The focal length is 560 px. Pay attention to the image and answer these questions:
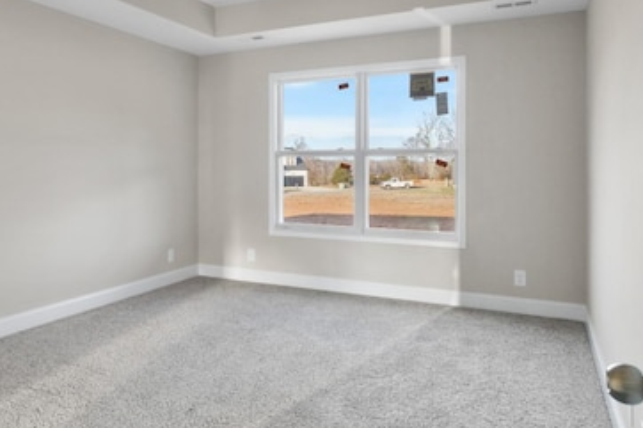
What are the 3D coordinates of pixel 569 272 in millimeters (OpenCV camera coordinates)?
(1862, 428, 4577)

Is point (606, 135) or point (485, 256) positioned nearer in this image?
point (606, 135)

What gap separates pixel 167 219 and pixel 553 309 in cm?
340

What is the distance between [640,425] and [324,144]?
3.69 m

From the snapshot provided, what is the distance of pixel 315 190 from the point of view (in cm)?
550

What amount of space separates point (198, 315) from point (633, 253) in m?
3.07

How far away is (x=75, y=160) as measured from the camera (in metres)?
4.21

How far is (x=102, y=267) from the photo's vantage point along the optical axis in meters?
4.55

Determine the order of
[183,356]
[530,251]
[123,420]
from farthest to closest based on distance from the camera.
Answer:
[530,251] → [183,356] → [123,420]

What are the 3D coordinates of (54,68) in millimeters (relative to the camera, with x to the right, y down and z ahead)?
(-2029, -1101, 3950)

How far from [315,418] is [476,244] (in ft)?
8.38

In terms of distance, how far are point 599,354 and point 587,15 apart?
2434 mm

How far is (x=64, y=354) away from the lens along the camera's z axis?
3.44 m

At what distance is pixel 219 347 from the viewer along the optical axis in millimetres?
3690

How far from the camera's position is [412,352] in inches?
147

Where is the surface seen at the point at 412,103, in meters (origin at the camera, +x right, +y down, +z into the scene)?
(0.79, -0.99, 5.03)

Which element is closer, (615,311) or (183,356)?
(615,311)

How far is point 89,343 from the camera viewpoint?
3647 millimetres

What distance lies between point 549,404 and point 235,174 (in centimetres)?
352

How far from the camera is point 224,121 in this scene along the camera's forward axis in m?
5.60

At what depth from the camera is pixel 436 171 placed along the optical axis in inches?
198

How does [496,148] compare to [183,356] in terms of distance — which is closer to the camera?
[183,356]

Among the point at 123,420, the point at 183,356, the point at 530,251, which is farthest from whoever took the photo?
the point at 530,251
